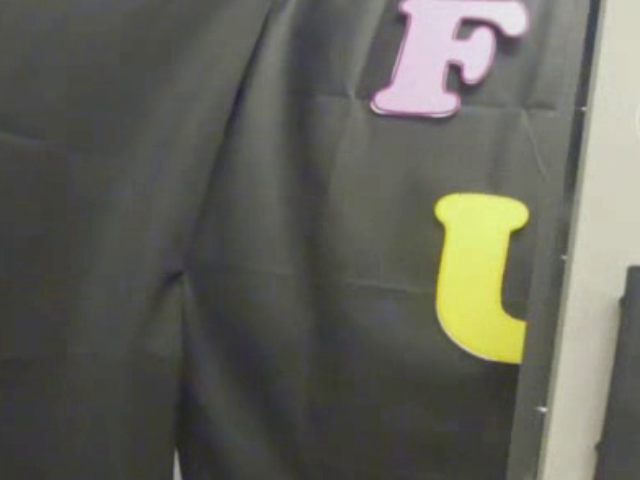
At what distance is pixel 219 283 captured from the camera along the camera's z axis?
1.192 metres

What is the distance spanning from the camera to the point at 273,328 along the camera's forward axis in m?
1.110

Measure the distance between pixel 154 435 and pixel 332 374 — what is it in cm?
44.2

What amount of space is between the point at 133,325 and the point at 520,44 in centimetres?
108.4

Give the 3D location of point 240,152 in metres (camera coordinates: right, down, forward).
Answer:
(-0.204, -0.232, 1.254)

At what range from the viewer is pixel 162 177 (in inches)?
45.15

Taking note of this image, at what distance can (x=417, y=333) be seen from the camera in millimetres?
969

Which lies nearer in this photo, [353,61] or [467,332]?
[467,332]

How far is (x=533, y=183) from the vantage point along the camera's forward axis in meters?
0.948

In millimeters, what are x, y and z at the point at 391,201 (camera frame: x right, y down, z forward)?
(145, -88, 1068)

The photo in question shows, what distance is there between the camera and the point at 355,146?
1.142 m

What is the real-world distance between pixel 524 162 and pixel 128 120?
0.856m

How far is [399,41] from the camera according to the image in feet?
3.903

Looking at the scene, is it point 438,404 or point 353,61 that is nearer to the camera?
point 438,404

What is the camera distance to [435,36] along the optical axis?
1150 mm

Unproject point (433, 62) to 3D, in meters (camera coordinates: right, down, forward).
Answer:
(0.230, -0.464, 1.130)

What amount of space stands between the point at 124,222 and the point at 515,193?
81.1cm

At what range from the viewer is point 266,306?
44.36 inches

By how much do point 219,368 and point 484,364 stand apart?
0.594 metres

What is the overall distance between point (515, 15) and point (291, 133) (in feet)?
2.004
